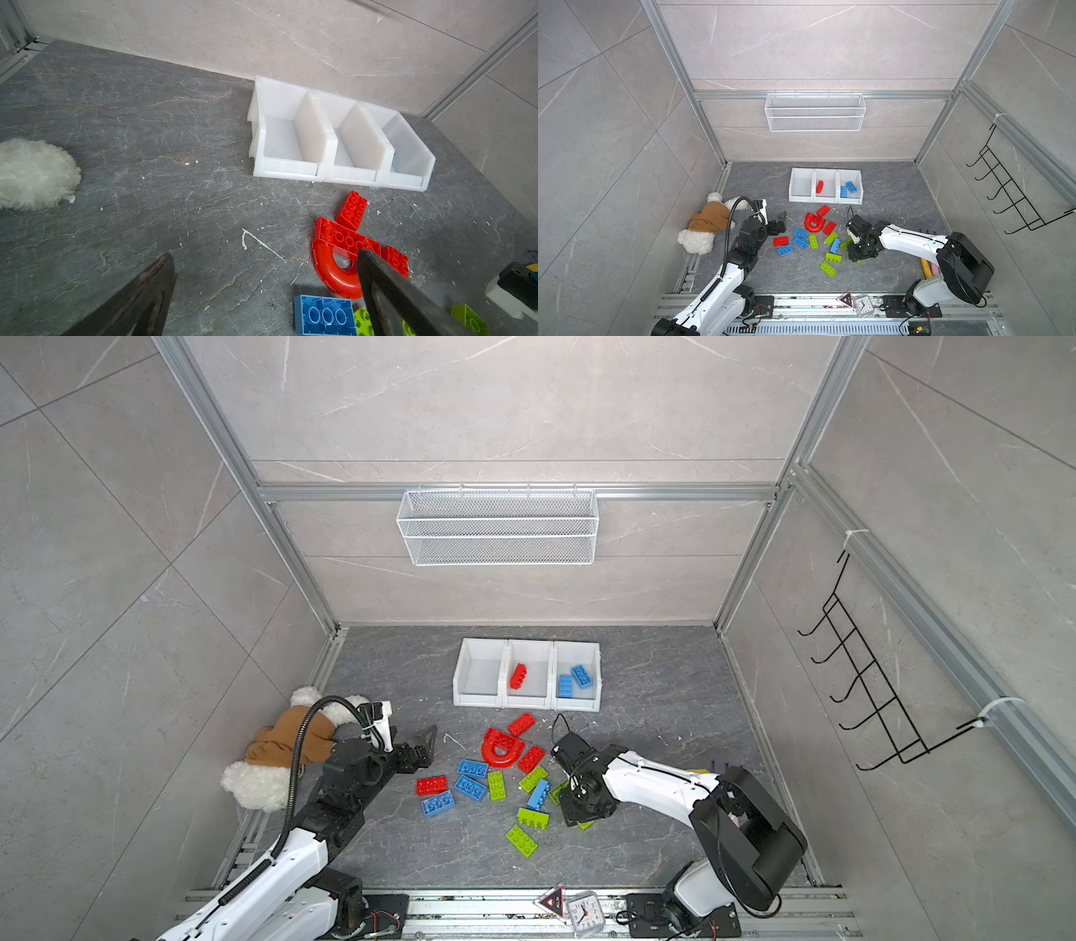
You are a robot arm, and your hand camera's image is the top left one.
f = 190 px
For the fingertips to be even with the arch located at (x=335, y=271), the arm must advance 0.096 meters.
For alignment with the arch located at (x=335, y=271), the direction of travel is right.
